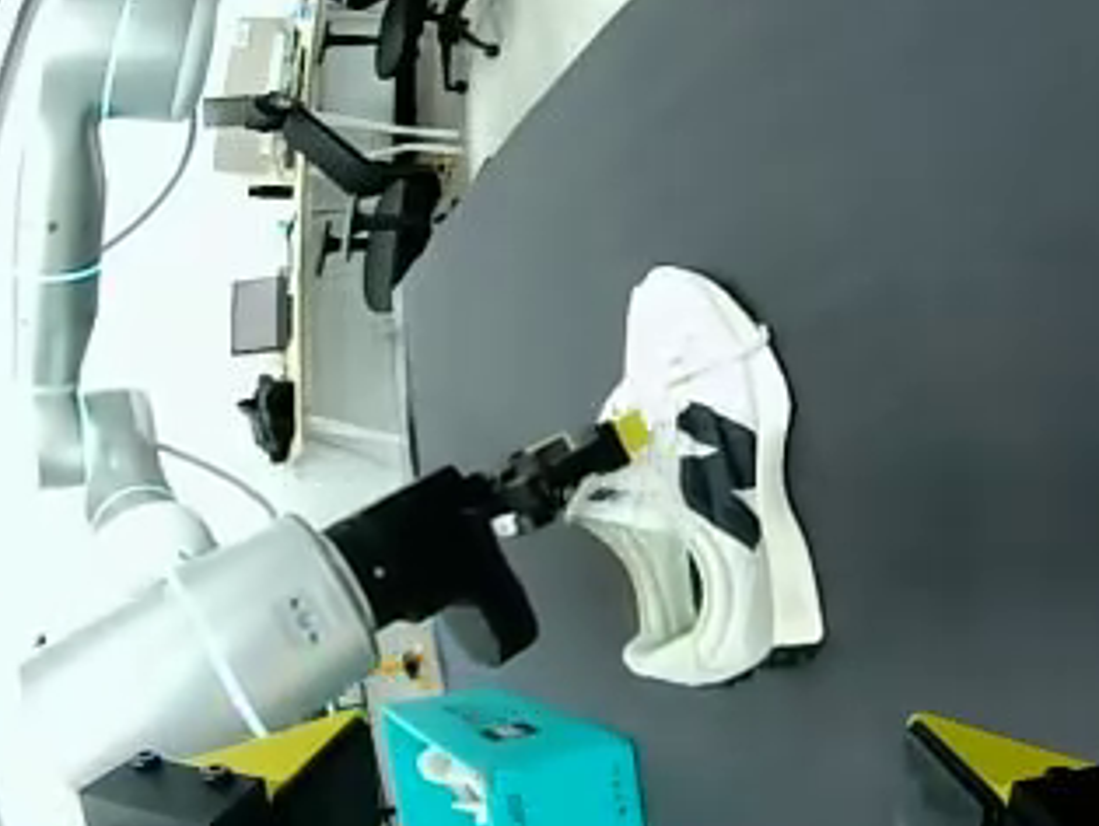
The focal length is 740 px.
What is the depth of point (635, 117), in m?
0.619
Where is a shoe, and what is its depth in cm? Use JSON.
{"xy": [698, 519], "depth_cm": 44.1}
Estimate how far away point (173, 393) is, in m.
2.909
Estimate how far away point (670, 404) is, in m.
0.473
